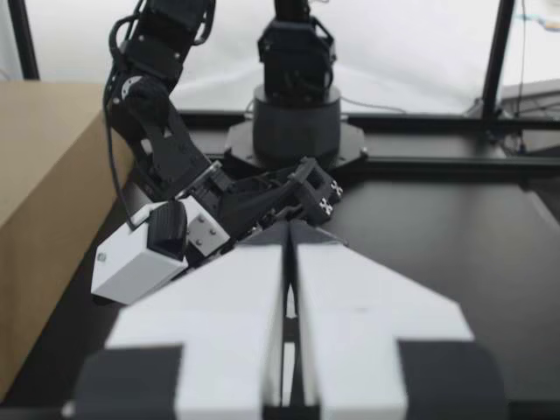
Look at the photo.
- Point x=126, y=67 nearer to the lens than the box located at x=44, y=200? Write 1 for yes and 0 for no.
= 1
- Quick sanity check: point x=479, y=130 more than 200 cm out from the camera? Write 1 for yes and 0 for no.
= 0
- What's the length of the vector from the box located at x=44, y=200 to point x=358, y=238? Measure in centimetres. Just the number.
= 32.4
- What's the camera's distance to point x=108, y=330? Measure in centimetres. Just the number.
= 49.8
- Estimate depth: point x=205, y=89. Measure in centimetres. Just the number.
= 101.6
